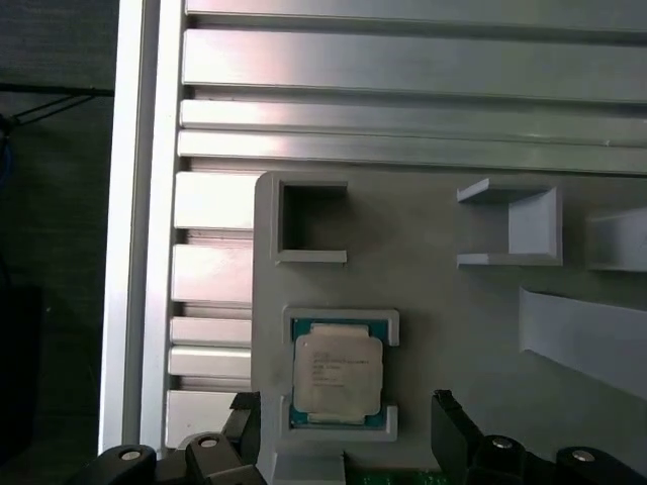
* **lens-to-spot at pixel column 381, row 422 distance:** 198 mm
* **lens-to-spot at pixel column 18, row 228 distance:** 1064 mm
* **lens-to-cpu at column 339, row 371 distance:** 194 mm
* **lens-to-spot at pixel column 95, row 292 distance:** 1055 mm
* **lens-to-spot at pixel column 373, row 387 distance:** 195 mm
* **lens-to-spot at pixel column 541, row 159 distance:** 219 mm
* **camera range to the spot at pixel column 435, row 248:** 212 mm
* **the spot at pixel column 483, row 228 camera depth:** 212 mm
